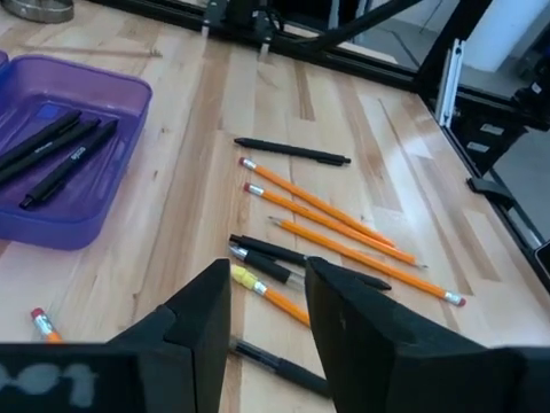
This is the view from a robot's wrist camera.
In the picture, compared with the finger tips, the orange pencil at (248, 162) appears higher.
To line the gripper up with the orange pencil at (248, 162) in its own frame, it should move 1mm left and 31mm down.
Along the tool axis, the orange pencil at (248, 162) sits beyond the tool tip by 290mm.
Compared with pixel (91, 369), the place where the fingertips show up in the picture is higher.
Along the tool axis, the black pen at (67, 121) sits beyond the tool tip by 265mm.
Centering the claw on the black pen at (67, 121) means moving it 176mm left and 15mm up.
